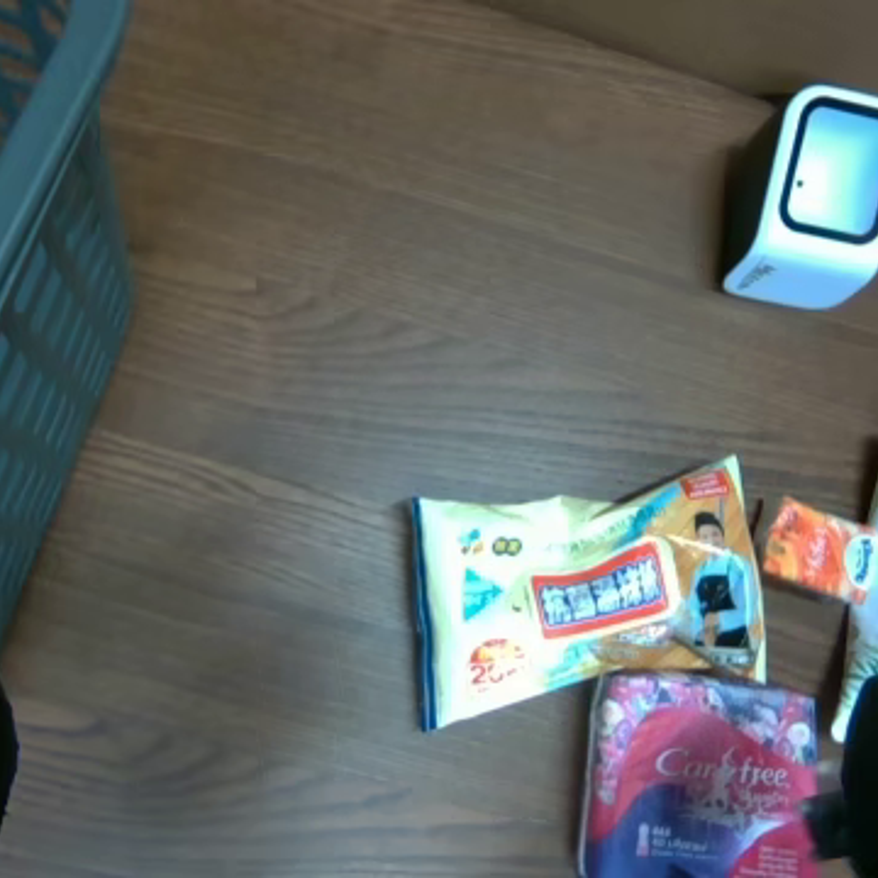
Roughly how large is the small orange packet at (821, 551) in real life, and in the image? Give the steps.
Real span ≈ 7.6 cm
Endpoints: (766, 531), (871, 570)
Span in the image = √((871 − 766)² + (570 − 531)²) = 112 px
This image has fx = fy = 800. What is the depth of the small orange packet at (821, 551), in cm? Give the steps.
Depth = focal length × real span / span in the image = 800 × 7.6 / 112 = 54.3 cm
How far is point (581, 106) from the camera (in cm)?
57.5
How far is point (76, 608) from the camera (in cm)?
46.7
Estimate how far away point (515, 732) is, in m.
0.491
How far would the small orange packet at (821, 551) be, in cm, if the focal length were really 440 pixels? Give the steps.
Depth = focal length × real span / span in the image = 440 × 7.6 / 112 = 29.9 cm
